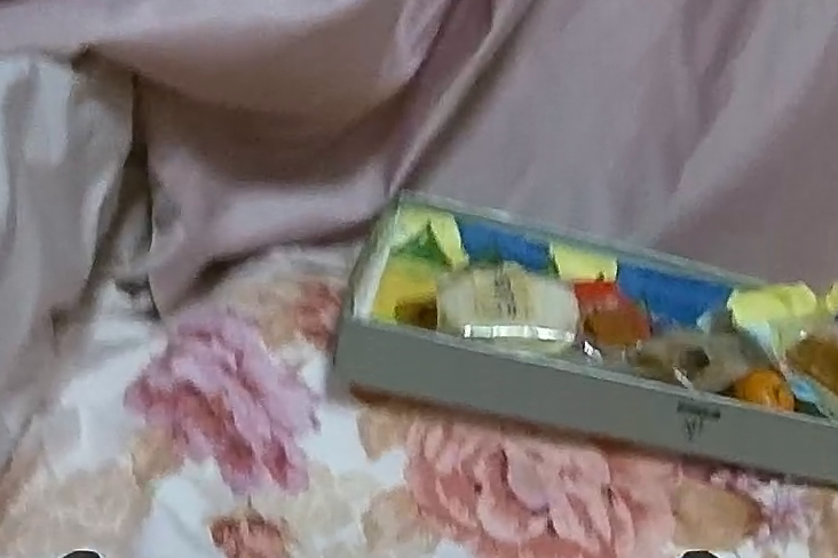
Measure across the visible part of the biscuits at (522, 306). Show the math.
Actual span ≈ 7.4 cm
Edge pixels: (436, 297), (578, 313)
Span in pixels = √((578 − 436)² + (313 − 297)²) = 143 px
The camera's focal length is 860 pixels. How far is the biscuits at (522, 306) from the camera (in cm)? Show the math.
Distance from the camera = focal length × actual span / span in pixels = 860 × 7.4 / 143 = 44.5 cm
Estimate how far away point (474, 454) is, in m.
0.441
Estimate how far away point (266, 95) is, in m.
0.494
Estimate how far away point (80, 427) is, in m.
0.443
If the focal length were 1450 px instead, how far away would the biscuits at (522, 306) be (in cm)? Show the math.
Distance from the camera = focal length × actual span / span in pixels = 1450 × 7.4 / 143 = 75.0 cm
